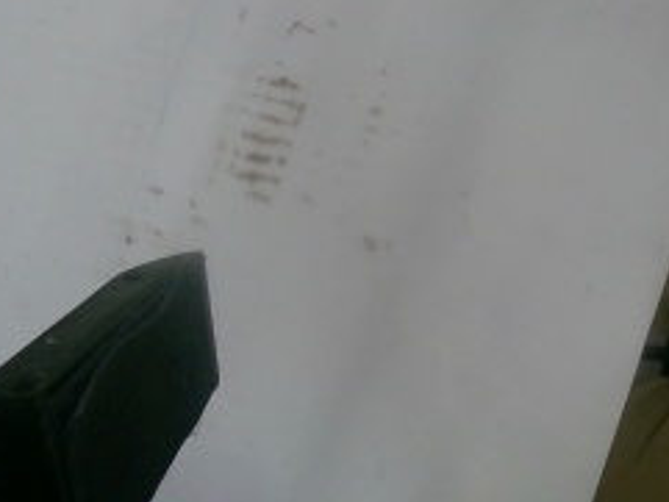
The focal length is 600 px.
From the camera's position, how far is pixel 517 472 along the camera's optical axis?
12.78 inches

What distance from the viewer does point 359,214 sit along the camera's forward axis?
0.341 m

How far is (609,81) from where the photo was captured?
321mm

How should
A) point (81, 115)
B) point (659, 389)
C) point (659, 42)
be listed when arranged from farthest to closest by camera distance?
point (659, 389) > point (81, 115) > point (659, 42)

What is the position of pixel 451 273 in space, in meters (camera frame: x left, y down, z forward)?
(-0.066, 0.012, 0.333)

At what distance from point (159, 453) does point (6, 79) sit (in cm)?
35.7

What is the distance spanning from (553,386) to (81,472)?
299mm

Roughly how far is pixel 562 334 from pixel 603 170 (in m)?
0.095

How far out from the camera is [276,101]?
349mm

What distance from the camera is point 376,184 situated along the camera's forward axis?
0.340m

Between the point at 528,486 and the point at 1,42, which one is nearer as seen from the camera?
the point at 528,486

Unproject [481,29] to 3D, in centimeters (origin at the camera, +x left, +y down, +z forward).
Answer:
(-8.4, -12.7, 33.2)

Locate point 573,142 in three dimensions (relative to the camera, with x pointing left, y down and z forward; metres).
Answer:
(-0.134, -0.061, 0.323)

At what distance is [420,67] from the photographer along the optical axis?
337mm

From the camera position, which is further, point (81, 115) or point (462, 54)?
point (81, 115)

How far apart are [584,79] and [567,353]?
0.510ft

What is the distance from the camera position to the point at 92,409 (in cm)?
7.0

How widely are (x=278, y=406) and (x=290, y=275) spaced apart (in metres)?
0.073

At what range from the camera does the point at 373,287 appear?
33.9cm

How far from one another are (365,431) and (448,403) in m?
0.049

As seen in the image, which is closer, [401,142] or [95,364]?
[95,364]

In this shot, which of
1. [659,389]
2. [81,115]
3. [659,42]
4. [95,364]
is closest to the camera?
[95,364]

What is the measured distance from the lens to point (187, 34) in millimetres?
358
